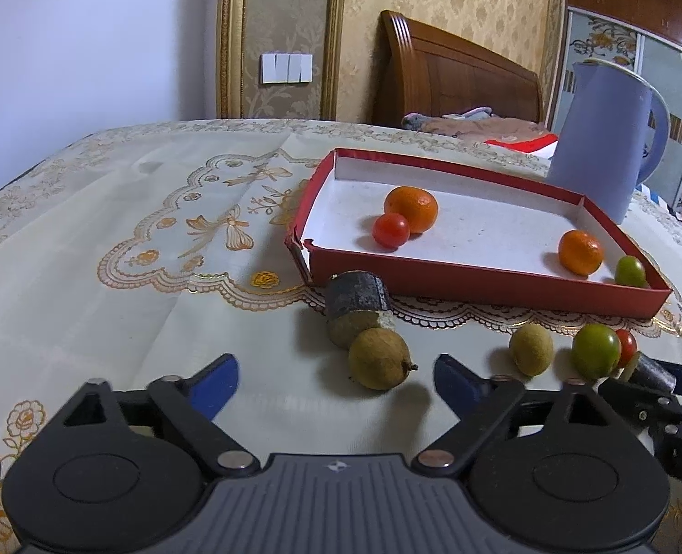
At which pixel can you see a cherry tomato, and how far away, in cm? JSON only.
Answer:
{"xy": [390, 230], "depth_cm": 24.6}

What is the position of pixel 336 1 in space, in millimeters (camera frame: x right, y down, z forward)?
(-11, -853, 809)

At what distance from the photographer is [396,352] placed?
0.149 metres

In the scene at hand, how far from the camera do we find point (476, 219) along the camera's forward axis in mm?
314

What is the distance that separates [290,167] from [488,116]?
4.772ft

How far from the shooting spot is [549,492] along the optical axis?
0.044m

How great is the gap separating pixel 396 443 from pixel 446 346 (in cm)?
6.9

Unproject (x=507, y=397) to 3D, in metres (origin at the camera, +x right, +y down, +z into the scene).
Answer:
(0.046, 0.033, 0.083)

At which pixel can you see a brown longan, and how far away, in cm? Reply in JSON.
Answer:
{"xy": [380, 359], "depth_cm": 14.8}

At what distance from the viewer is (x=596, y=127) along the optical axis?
0.346 m

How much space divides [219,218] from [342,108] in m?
0.997

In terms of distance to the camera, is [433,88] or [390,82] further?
[433,88]

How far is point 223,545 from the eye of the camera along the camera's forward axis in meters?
0.037

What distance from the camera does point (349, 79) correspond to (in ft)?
3.494

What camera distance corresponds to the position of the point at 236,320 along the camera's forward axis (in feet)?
0.611

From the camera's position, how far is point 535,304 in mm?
209

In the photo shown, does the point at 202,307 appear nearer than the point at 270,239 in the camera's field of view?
Yes

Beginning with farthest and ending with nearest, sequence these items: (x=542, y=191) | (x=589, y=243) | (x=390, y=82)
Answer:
(x=390, y=82) > (x=542, y=191) > (x=589, y=243)
